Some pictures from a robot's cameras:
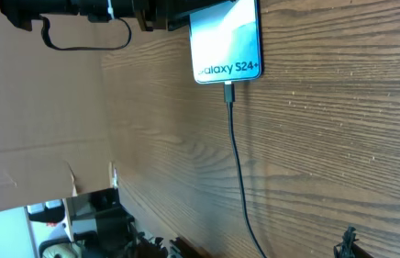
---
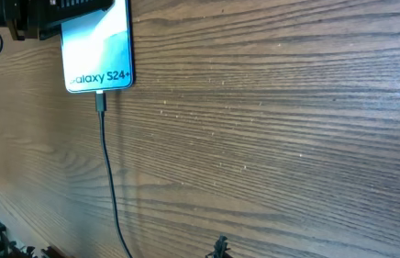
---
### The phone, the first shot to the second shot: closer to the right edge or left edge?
left edge

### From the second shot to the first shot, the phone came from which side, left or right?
left

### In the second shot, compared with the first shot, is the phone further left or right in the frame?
left

